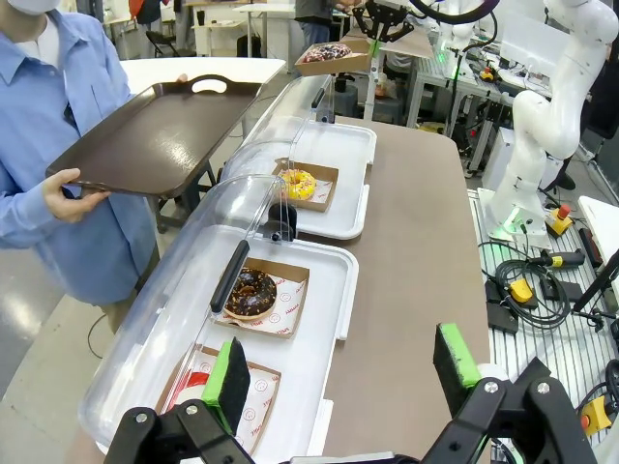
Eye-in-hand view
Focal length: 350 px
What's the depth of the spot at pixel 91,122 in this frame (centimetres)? 52.8
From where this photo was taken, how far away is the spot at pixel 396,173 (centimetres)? 98.1
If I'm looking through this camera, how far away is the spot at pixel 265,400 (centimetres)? 45.3
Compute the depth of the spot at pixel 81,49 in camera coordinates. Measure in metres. 0.484
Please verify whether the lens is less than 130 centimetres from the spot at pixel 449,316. yep
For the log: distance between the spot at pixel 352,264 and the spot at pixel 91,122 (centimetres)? 56.1
